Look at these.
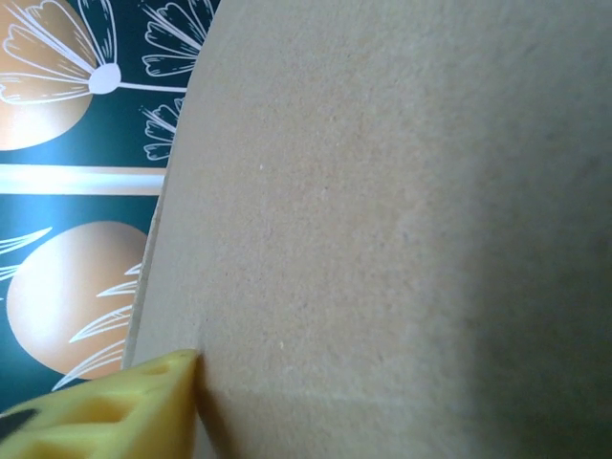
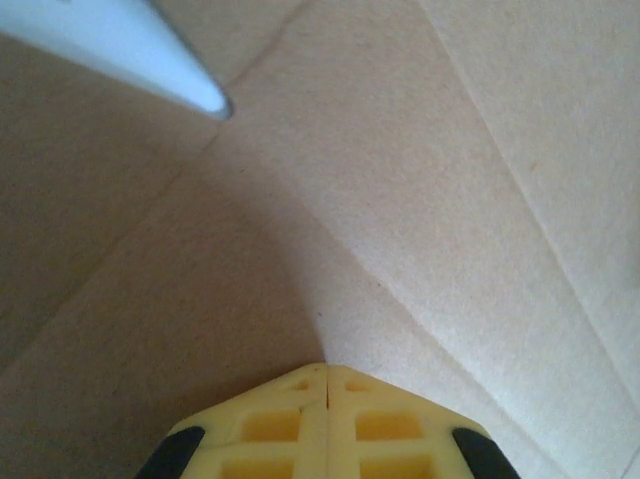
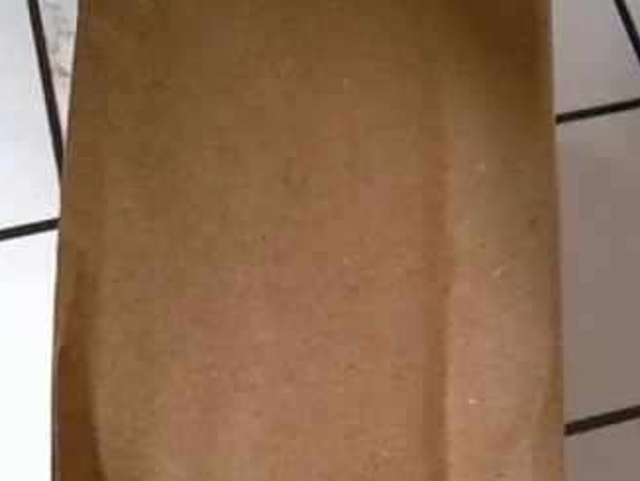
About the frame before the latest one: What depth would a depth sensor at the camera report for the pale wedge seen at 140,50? 2.5 inches
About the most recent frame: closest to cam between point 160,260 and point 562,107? point 160,260
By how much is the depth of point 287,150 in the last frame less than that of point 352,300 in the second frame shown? 0.9 inches
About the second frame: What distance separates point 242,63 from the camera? 2.9 inches
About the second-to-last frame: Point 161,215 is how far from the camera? 2.8 inches
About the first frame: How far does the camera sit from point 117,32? 23.2 inches
